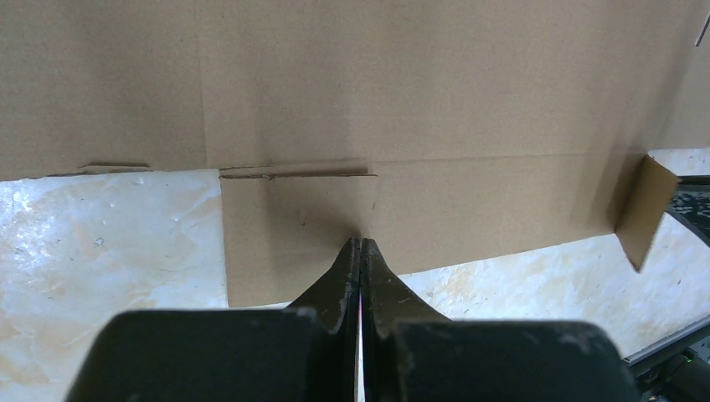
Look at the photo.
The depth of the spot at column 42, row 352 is 125 millimetres.
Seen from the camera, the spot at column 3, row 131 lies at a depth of 96 millimetres.
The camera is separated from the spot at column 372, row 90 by 135 millimetres.
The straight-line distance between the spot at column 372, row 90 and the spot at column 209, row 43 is 57 millimetres.
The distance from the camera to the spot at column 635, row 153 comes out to 219 millimetres.
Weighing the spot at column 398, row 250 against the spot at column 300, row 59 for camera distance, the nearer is the spot at column 300, row 59.
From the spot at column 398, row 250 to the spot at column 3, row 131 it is 143 millimetres.
